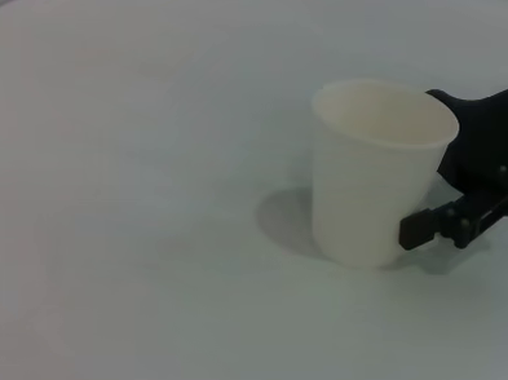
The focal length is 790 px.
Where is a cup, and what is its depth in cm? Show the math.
Location: (381, 113)
Opposite edges: (385, 82), (385, 264)
Span in pixels = 264 - 82 = 182 px
Physical span ≈ 9.8 cm
Depth = focal length × physical span / span in pixels = 790 × 9.8 / 182 = 42.5 cm
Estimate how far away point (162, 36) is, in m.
0.608
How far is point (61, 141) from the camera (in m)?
0.469
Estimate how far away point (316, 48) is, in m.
0.645
